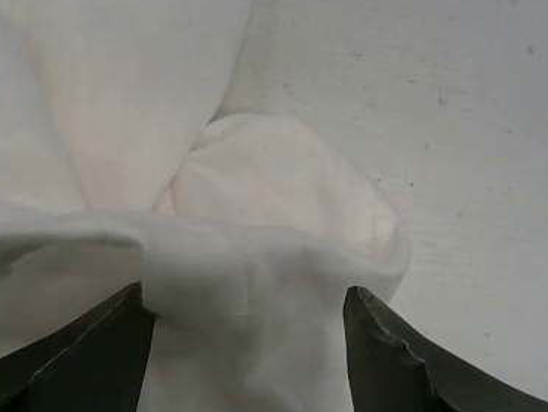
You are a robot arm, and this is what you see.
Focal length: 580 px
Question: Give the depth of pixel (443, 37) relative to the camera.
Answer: 248 millimeters

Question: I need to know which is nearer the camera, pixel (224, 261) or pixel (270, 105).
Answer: pixel (224, 261)

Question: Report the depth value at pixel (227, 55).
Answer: 231 millimeters

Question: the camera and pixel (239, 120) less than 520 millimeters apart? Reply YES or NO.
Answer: YES

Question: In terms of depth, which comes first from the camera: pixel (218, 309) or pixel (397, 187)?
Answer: pixel (218, 309)

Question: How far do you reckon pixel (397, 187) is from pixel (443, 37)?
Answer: 68 millimeters

